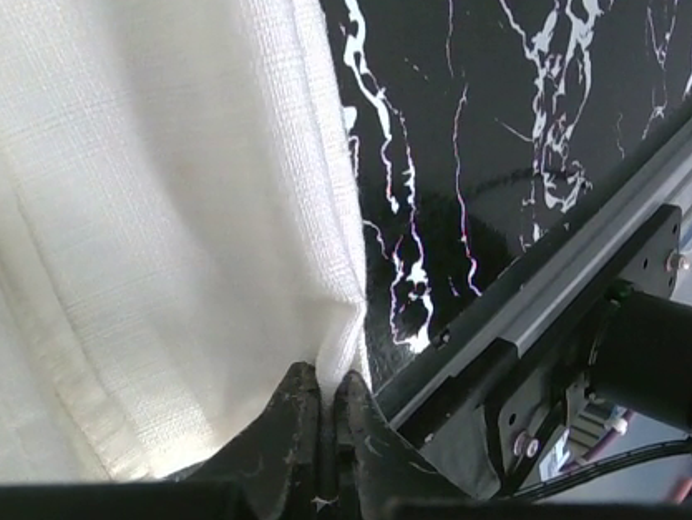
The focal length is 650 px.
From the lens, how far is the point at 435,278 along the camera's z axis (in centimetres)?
25.1

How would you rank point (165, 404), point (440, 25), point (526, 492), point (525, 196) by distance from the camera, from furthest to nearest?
point (526, 492)
point (525, 196)
point (440, 25)
point (165, 404)

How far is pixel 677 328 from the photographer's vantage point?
0.32 meters

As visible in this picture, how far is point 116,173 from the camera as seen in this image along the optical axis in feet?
0.47

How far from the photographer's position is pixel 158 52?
0.14 meters

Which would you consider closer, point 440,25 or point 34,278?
point 34,278

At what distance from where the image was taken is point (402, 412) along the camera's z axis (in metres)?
0.28

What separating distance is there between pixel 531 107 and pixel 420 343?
10.7cm

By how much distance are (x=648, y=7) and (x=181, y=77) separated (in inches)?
10.72

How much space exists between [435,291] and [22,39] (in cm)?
16.9

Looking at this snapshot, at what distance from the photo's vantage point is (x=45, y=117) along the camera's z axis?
13.3 cm

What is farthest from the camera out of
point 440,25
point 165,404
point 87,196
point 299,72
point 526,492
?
point 526,492

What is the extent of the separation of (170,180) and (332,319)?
4.8 cm

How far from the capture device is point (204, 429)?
0.555 ft

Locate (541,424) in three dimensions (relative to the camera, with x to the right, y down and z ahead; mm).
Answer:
(101, 85, 331)

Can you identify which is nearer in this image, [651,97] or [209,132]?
[209,132]

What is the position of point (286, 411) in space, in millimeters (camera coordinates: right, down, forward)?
(-10, 26, 112)

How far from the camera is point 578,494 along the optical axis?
0.42m

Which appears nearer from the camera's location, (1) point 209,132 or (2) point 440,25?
(1) point 209,132

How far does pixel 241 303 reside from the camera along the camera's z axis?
15.4cm

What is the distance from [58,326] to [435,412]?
0.593 ft

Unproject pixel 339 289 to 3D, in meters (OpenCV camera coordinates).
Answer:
(-0.001, 0.006, 0.135)

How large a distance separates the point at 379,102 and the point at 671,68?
234 mm
